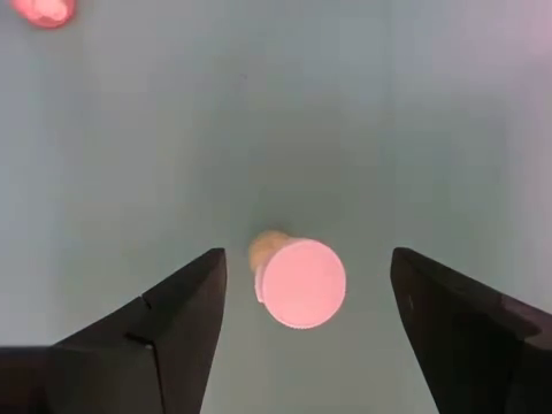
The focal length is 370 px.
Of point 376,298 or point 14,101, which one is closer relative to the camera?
point 14,101

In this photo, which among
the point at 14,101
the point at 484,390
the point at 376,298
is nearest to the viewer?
the point at 484,390

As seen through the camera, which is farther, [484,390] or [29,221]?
[29,221]

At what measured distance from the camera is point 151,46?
0.520 feet

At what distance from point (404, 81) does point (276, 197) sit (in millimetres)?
85

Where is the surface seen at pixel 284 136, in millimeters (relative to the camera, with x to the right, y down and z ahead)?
(4, -32, 170)

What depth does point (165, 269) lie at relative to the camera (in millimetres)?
161

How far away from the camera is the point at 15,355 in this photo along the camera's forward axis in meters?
0.04

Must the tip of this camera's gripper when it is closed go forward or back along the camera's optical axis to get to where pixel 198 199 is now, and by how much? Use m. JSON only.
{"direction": "forward", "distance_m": 0.054}

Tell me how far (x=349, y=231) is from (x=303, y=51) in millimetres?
86

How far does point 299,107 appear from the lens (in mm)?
171

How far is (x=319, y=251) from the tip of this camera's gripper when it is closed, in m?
0.005

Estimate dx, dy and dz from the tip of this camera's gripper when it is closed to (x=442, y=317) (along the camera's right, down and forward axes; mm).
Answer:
(23, 7, -28)

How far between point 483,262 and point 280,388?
0.392ft

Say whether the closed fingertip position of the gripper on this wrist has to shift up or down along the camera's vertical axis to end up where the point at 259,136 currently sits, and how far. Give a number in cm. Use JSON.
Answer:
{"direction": "up", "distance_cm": 4.9}

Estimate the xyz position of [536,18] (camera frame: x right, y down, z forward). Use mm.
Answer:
(139, -100, 193)

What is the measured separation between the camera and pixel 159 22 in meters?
0.16

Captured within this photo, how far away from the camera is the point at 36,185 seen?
151 millimetres

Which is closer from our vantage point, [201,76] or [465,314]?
[465,314]

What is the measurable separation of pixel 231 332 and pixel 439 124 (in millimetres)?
141

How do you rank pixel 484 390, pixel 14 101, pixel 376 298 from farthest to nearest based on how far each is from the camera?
pixel 376 298 → pixel 14 101 → pixel 484 390

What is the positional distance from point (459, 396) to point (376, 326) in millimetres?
106

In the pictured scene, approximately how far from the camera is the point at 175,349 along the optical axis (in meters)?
0.07

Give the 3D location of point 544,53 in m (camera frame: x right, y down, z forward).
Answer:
(0.144, -0.082, 0.194)

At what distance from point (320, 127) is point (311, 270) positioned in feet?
0.28

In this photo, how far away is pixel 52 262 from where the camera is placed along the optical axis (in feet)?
0.50

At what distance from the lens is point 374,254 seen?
17.8cm
